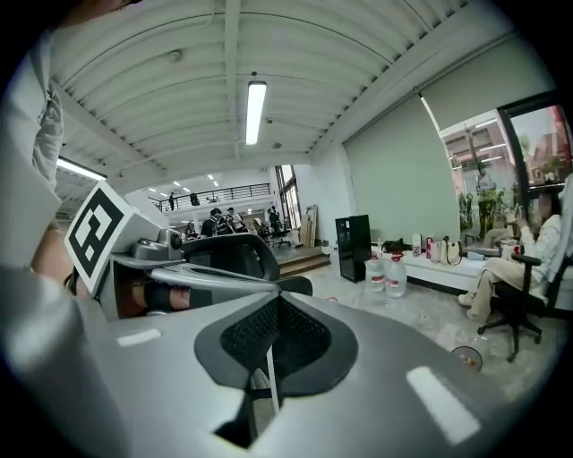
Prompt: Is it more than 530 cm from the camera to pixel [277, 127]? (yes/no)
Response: no

